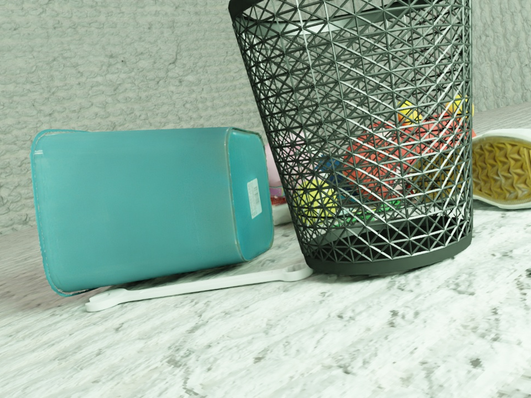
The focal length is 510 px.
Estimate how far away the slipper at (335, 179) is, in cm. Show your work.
Edge pixels: (298, 186), (376, 178)
Actual span across the view ≈ 14.1 cm
Apparent span = √((376 − 298)² + (186 − 178)²) = 78 px
Depth = focal length × actual span / apparent span = 510 × 14.1 / 78 = 92.2 cm
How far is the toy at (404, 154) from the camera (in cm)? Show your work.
Edge pixels: (341, 165), (462, 165)
Actual span across the view ≈ 18.0 cm
Apparent span = 462 − 341 = 121 px
Depth = focal length × actual span / apparent span = 510 × 18.0 / 121 = 75.9 cm
